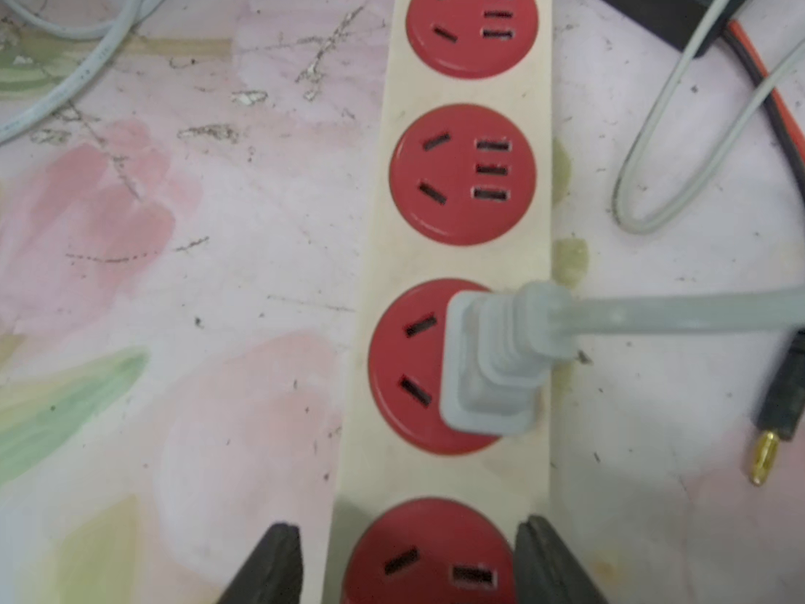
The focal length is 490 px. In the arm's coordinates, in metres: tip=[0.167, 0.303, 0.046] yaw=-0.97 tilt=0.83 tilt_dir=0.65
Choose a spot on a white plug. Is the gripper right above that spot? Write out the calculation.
White plug: at (489, 368)
Where the gripper would land: (405, 542)
Error right in the image ≈ 0.016 m
Error up in the image ≈ 0.028 m
Image right, in the arm's axes = (cos(yaw), sin(yaw)) = (cos(-0.97), sin(-0.97)) = (0.565, -0.825)
Image up, in the arm's axes = (-sin(yaw), cos(yaw)) = (0.825, 0.565)
Move = error right × image right + error up × image up = 0.016 × (0.565, -0.825) + 0.028 × (0.825, 0.565) = (0.032, 0.003) m
Target = tip + move = (0.167, 0.303) + (0.032, 0.003) = (0.199, 0.306) m
Distance to move = √(0.032² + 0.003²) = 0.032 m
Lined up (within 0.02 m)? 0.032 ≥ 0.02, so no
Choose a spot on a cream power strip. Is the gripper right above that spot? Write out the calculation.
Cream power strip: at (466, 90)
Where the gripper would land: (405, 542)
Error right in the image ≈ 0.016 m
Error up in the image ≈ 0.102 m
Image right, in the arm's axes = (cos(yaw), sin(yaw)) = (cos(-0.97), sin(-0.97)) = (0.565, -0.825)
Image up, in the arm's axes = (-sin(yaw), cos(yaw)) = (0.825, 0.565)
Move = error right × image right + error up × image up = 0.016 × (0.565, -0.825) + 0.102 × (0.825, 0.565) = (0.093, 0.044) m
Target = tip + move = (0.167, 0.303) + (0.093, 0.044) = (0.260, 0.347) m
Distance to move = √(0.093² + 0.044²) = 0.103 m
Lined up (within 0.02 m)? 0.103 ≥ 0.02, so no
